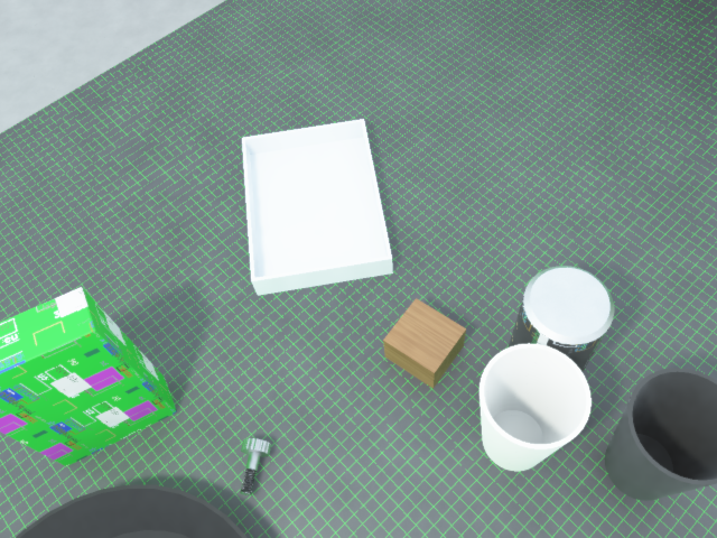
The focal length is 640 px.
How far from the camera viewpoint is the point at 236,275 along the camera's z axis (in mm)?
647

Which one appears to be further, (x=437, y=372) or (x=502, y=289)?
(x=502, y=289)

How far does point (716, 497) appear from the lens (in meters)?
0.505

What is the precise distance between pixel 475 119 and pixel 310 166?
19.6 cm

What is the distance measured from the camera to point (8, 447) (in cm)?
57.4

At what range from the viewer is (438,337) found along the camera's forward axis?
555mm

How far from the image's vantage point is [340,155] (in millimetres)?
714

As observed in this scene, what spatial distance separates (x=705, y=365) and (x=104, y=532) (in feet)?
1.730

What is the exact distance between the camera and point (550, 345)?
0.468 m

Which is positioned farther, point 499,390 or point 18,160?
point 18,160

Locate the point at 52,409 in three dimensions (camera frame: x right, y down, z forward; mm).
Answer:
(-226, 104, 482)

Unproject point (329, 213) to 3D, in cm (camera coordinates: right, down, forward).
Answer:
(-3.0, -5.8, 67.4)

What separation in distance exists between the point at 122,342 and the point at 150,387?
0.162 feet

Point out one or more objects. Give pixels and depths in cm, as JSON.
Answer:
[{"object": "box", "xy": [55, 379], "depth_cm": 45.4}, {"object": "cup", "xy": [531, 405], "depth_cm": 53.3}, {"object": "block", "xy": [424, 342], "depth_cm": 55.4}]

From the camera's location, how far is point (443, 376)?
57.6 cm

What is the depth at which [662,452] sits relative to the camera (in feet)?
1.714

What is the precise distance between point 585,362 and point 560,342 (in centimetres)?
5.6

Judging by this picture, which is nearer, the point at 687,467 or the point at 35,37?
the point at 687,467
